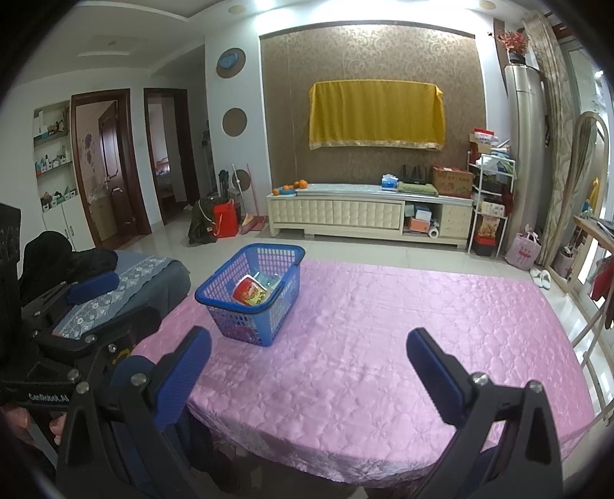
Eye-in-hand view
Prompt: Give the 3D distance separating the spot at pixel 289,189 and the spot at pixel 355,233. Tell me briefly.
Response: roughly 0.65 m

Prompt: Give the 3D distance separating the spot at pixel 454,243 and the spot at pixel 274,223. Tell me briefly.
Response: roughly 1.52 m

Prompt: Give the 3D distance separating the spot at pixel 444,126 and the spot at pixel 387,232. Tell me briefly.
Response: roughly 1.02 m

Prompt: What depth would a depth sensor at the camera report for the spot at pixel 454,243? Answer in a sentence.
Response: The spot at pixel 454,243 sits about 1.62 m away.

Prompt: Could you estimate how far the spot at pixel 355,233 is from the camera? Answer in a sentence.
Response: I'd say 1.82 m.

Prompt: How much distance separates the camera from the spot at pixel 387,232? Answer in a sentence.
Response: The camera is 1.74 m from the spot at pixel 387,232.

